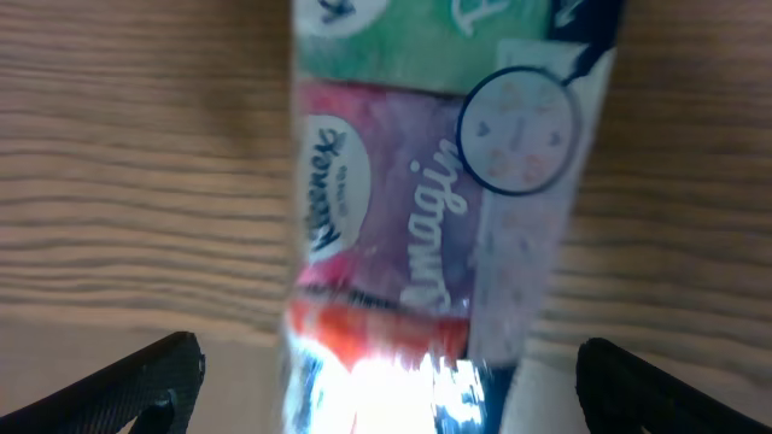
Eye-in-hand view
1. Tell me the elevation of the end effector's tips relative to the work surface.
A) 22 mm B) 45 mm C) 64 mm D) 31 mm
C
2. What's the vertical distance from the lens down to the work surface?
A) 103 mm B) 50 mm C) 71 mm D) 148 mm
D
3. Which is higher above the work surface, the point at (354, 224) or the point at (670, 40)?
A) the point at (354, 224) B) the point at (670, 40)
A
